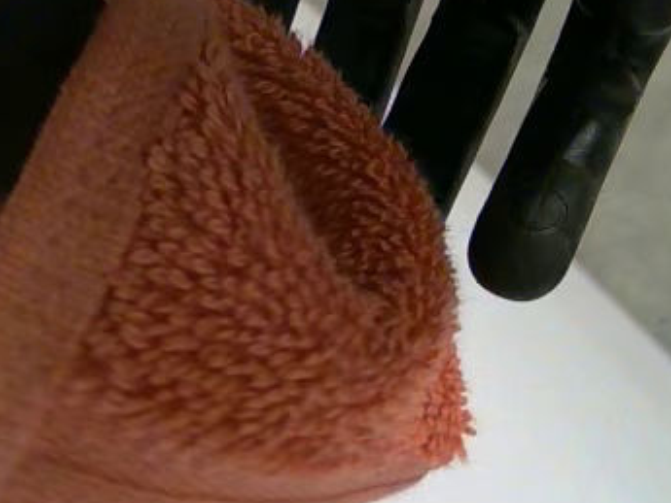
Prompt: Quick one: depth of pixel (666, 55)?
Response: Approx. 62.6 centimetres

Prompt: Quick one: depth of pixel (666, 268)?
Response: Approx. 65.0 centimetres

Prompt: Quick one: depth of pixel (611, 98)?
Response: Approx. 12.2 centimetres

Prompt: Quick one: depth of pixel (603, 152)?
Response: Approx. 12.3 centimetres

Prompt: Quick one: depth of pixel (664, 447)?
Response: Approx. 46.7 centimetres

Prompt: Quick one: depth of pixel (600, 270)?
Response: Approx. 66.9 centimetres

